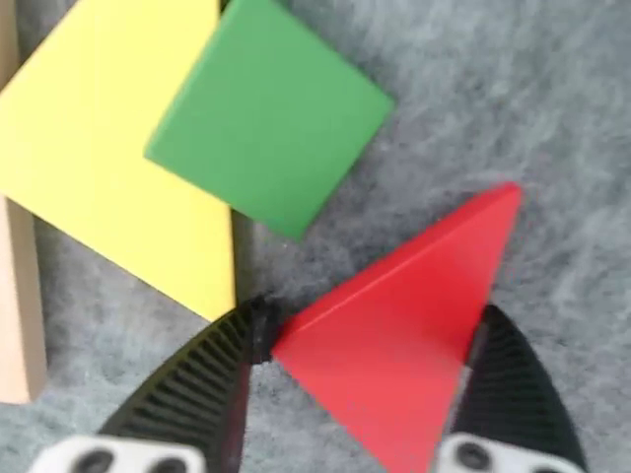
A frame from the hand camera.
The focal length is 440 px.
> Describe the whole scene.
A red triangular block sits between the black fingers of a gripper, above a mottled grey surface. A green block and a yellow block are at the upper left, and a pale wood-coloured piece runs along the left edge.
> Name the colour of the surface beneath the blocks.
Mottled grey
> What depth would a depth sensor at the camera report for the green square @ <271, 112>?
8.5 centimetres.
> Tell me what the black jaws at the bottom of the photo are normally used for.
Gripping and holding objects
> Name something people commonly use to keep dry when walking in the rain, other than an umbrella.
A raincoat
